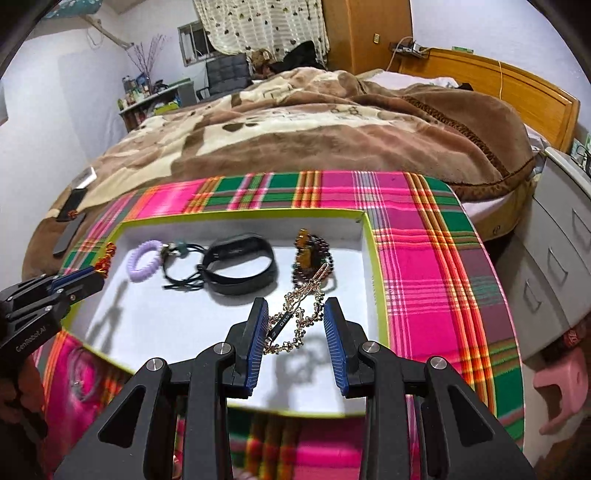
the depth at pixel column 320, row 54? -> About 170.1 cm
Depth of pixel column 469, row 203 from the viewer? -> About 38.9 cm
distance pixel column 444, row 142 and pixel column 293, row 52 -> About 212.5 cm
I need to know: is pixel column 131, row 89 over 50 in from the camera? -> Yes
